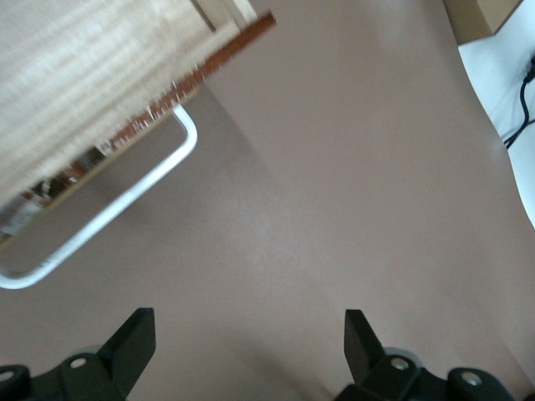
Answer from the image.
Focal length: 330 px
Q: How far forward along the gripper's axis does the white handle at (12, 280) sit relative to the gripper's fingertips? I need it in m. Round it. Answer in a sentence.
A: Only counting the approach direction, the white handle at (12, 280) is forward of the fingertip plane by 0.04 m.
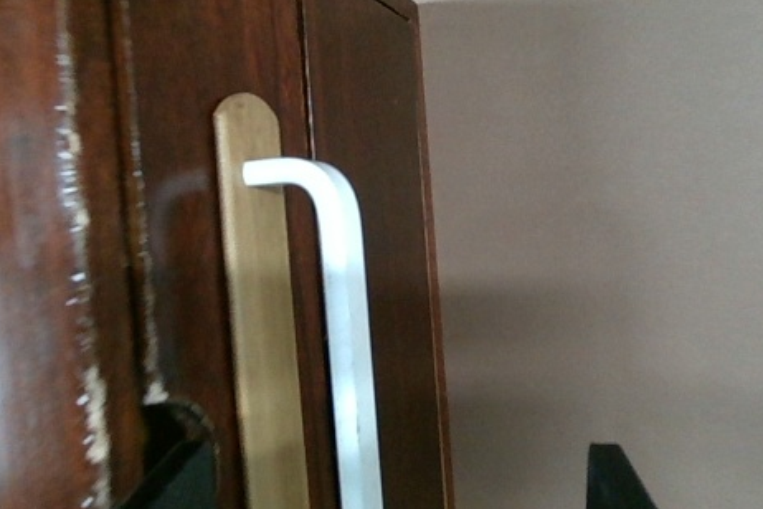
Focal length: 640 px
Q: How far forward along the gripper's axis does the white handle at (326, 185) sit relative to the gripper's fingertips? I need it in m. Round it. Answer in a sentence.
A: Only counting the approach direction, the white handle at (326, 185) is forward of the fingertip plane by 0.02 m.
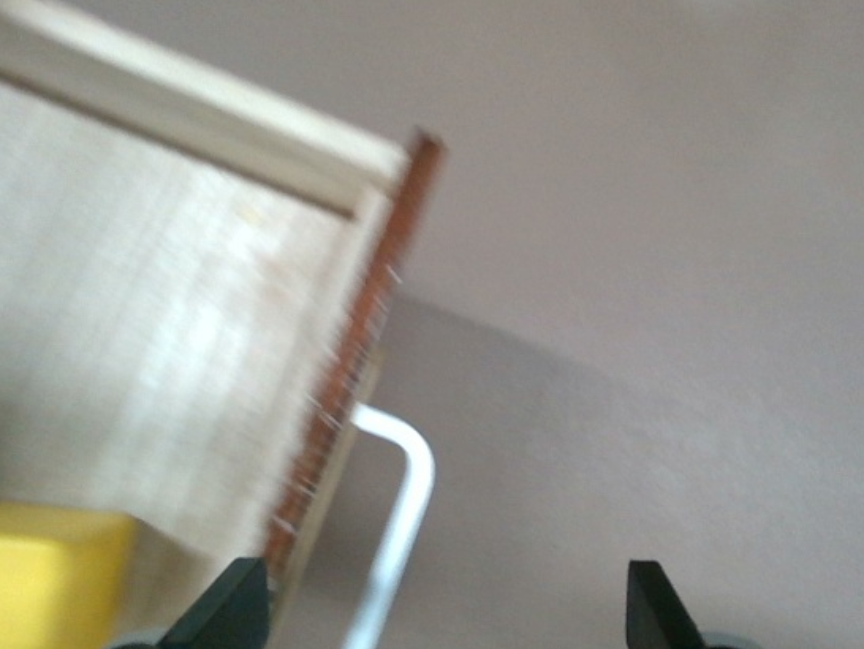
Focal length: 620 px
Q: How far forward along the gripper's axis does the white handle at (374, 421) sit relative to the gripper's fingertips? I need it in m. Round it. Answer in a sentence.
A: Only counting the approach direction, the white handle at (374, 421) is forward of the fingertip plane by 0.07 m.
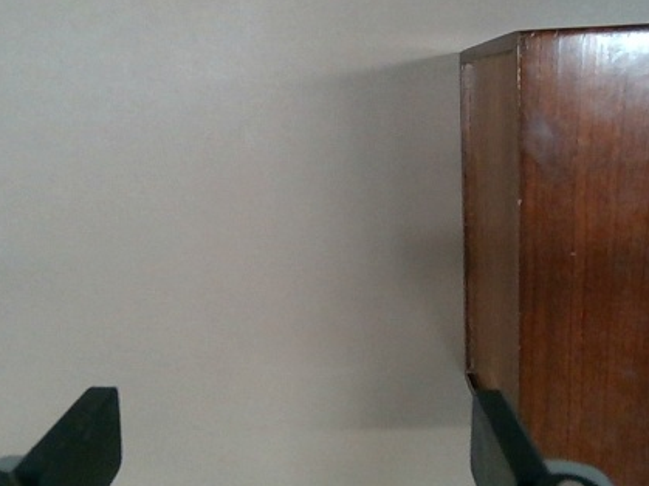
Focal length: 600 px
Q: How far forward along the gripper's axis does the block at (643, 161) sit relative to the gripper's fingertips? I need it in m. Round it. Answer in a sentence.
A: Only counting the approach direction, the block at (643, 161) is forward of the fingertip plane by 0.24 m.
